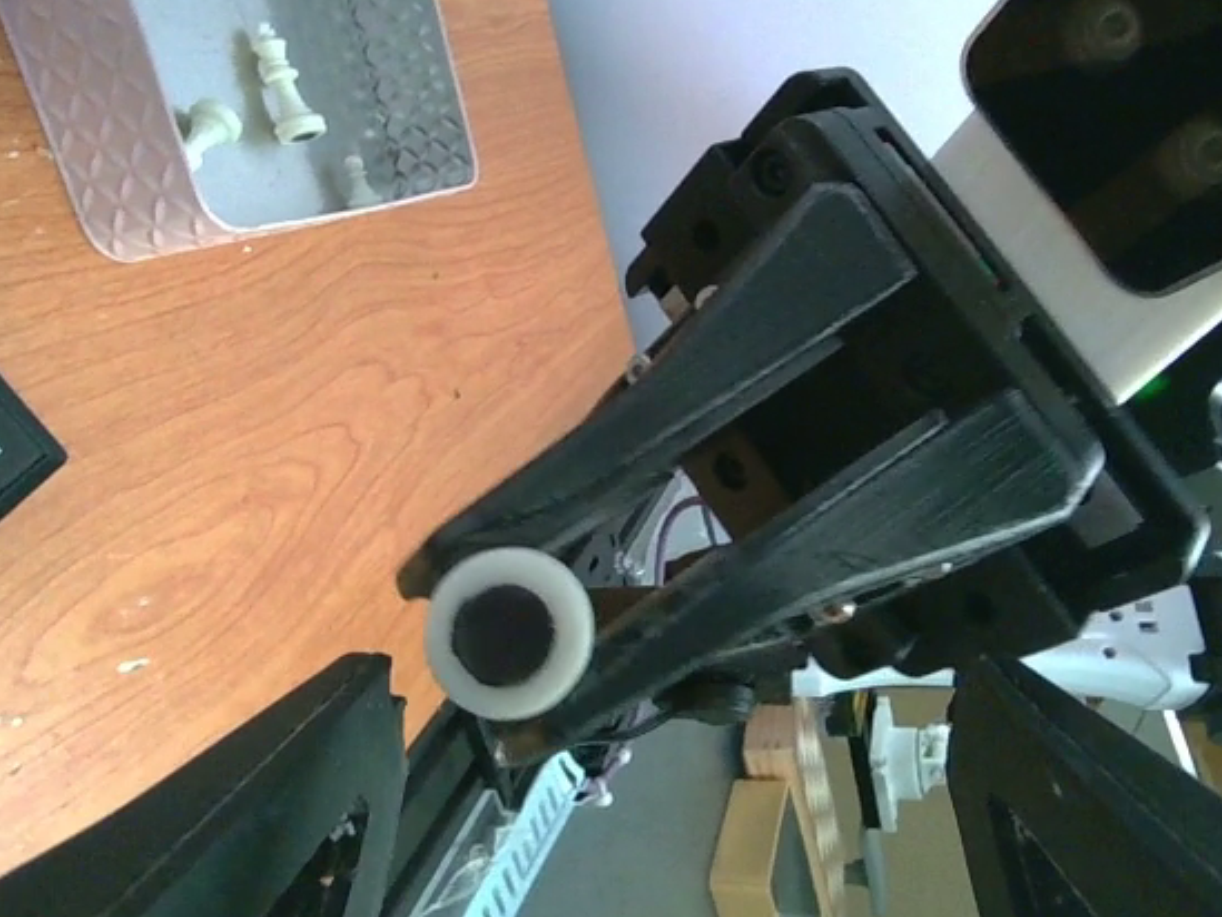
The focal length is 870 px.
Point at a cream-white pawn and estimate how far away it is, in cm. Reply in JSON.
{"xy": [299, 123], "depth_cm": 34.2}
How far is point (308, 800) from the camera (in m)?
0.071
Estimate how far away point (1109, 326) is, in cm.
13.3
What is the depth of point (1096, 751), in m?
0.067
